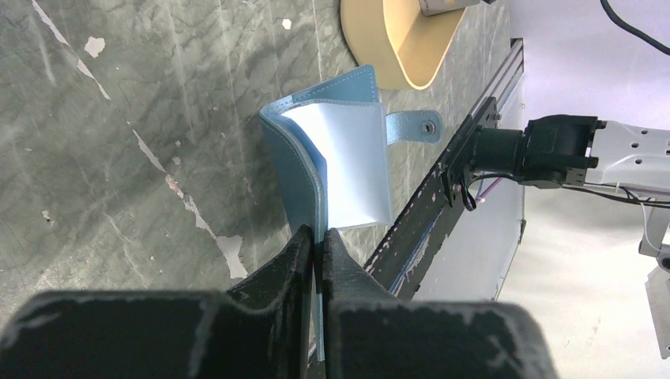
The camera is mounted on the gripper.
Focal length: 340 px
Determine the additional camera distance of pixel (596,251) over pixel (209,22). Tell me briefly.
Answer: About 89.7cm.
What depth does the camera see pixel (453,216) at? Tell me briefly.
Answer: About 49.3cm.
How far is pixel (577,151) from where the picture was taken? Tell me briefly.
Answer: It's 39.1cm away.
